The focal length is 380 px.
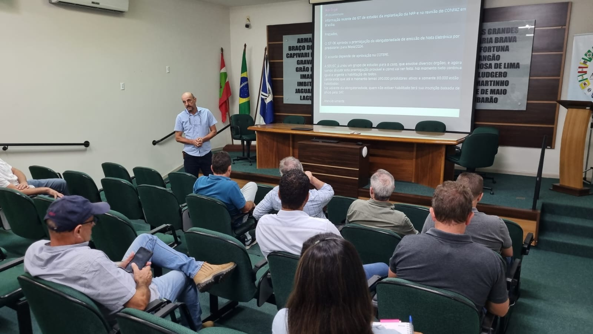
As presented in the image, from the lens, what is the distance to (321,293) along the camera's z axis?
1.02m

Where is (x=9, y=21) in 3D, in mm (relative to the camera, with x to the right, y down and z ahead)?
(-3568, -1808, 4777)

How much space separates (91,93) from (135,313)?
5.35 metres

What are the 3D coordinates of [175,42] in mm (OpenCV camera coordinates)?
(-2227, -2288, 7051)

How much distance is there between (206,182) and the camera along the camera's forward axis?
323 centimetres

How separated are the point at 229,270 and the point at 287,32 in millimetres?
6574

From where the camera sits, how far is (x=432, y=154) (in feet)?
16.4

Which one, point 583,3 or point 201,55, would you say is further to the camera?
point 201,55

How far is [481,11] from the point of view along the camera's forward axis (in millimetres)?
5793

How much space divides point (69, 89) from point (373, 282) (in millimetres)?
5347

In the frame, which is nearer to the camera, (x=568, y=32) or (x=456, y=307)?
(x=456, y=307)

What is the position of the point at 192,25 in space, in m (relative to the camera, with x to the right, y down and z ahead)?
(-2.01, -2.72, 7.41)

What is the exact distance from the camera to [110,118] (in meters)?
6.11

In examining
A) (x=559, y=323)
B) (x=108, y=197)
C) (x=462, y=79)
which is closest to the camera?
(x=559, y=323)

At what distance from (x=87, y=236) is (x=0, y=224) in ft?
8.25

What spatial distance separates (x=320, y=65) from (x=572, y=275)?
518 cm

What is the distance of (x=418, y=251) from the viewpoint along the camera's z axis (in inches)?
69.5

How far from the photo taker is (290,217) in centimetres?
214

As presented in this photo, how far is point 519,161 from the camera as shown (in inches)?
240

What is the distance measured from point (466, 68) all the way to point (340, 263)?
5866 millimetres

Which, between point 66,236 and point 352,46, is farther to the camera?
point 352,46

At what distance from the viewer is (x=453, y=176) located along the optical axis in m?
5.68

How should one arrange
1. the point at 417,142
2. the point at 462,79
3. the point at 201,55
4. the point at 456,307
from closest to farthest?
the point at 456,307 < the point at 417,142 < the point at 462,79 < the point at 201,55
